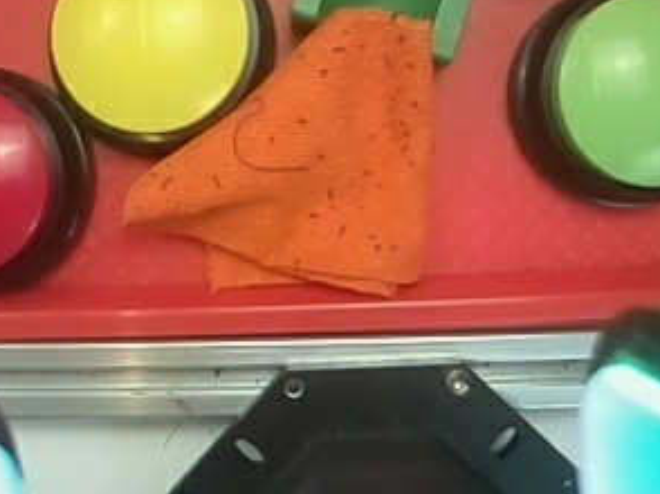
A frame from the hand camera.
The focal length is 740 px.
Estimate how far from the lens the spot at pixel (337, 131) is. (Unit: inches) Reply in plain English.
The spot at pixel (337, 131) lies at roughly 10.4 in from the camera.

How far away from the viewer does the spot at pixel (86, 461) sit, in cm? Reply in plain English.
Relative to the camera, the spot at pixel (86, 461) sits at a depth of 29.7 cm.

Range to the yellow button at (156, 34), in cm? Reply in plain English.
Measured from the camera, the yellow button at (156, 34) is 25.0 cm away.

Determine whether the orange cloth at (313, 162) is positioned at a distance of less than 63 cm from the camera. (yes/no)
yes

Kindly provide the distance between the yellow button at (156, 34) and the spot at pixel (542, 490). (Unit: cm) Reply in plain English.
Going straight from the yellow button at (156, 34) to the spot at pixel (542, 490) covers 21.1 cm.

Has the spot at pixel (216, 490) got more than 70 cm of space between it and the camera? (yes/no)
no

